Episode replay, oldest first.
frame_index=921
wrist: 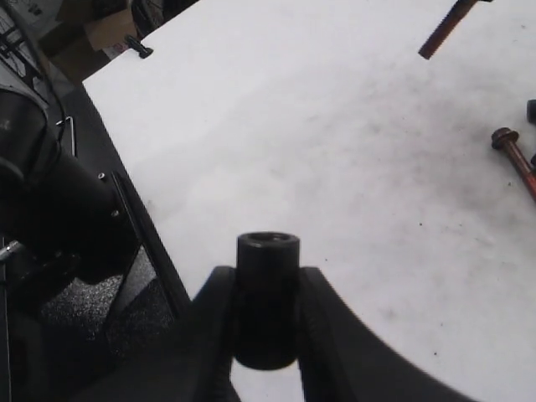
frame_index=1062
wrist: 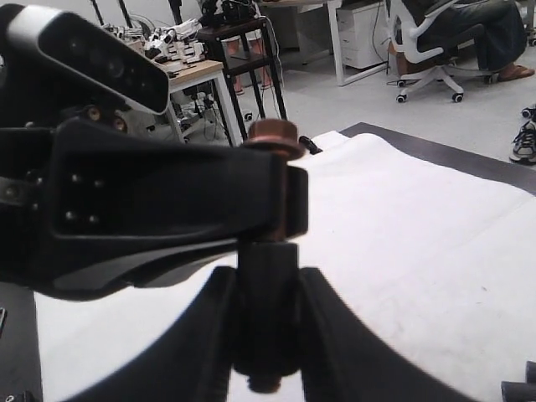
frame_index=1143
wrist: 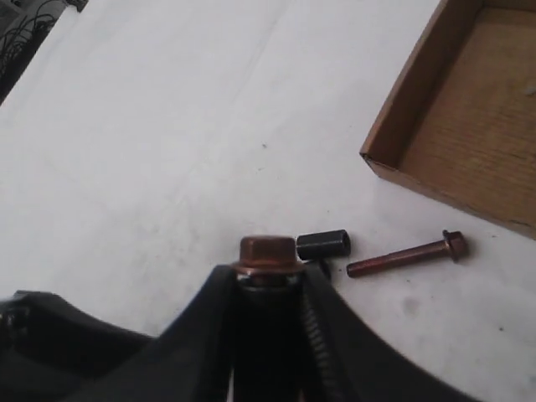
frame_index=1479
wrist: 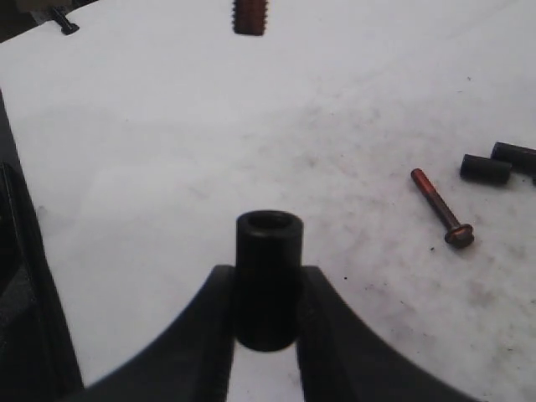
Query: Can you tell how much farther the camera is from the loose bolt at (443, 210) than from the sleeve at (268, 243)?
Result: That's about 20.6cm.
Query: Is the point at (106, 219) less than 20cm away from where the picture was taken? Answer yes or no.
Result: no
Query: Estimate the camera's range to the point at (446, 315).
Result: Around 27.4cm.
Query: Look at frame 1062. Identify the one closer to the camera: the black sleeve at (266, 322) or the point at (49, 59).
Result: The black sleeve at (266, 322), by the look of it.
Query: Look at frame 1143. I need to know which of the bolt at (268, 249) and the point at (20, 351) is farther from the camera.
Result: I'd go with the point at (20, 351).
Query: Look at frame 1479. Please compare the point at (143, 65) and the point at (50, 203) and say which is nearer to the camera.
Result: The nearer one is the point at (50, 203).
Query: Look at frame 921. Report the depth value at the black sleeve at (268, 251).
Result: Close to 10.5cm.
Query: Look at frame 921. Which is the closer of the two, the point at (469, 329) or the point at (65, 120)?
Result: It's the point at (469, 329).
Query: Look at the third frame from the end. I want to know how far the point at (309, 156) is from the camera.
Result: 77.3cm from the camera.
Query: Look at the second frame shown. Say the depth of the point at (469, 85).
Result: Maybe 287.9cm.
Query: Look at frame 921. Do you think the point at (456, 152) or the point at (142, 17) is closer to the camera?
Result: The point at (456, 152) is closer.
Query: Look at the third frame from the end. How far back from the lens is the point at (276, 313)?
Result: Around 10.4cm.
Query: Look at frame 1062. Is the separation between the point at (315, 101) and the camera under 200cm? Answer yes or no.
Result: no
